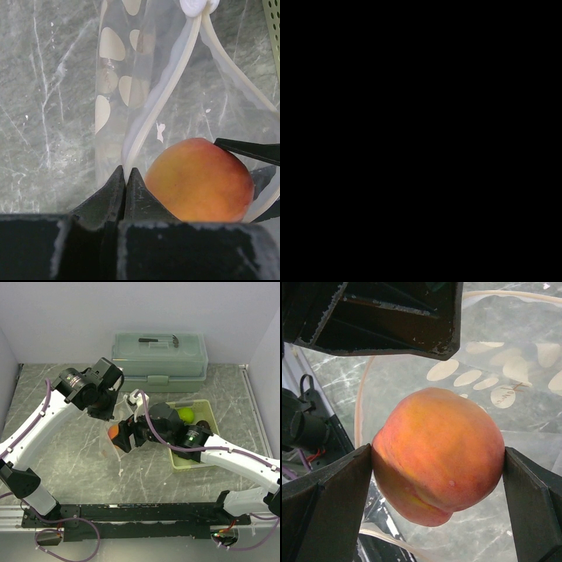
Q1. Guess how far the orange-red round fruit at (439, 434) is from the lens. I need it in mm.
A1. ~119 mm.

